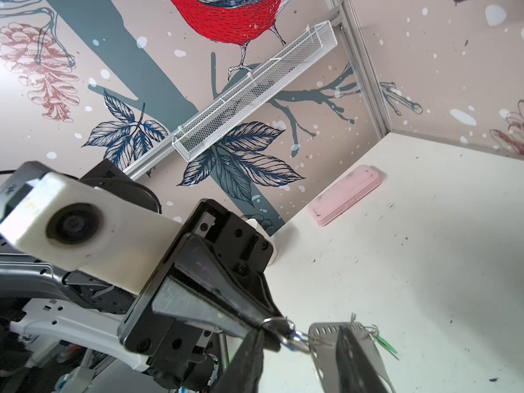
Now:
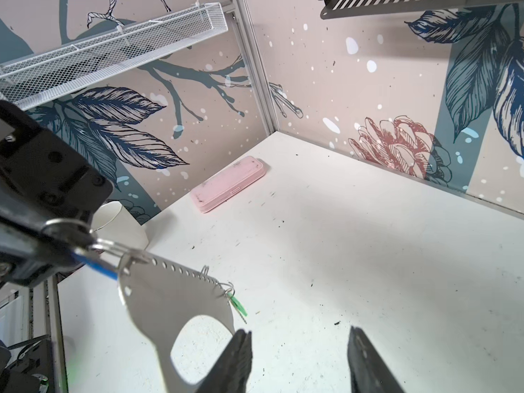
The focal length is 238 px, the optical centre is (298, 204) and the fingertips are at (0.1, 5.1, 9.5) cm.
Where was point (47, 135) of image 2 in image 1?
[233, 218]
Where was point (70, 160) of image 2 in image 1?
[246, 232]
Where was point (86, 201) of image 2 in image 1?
[258, 263]
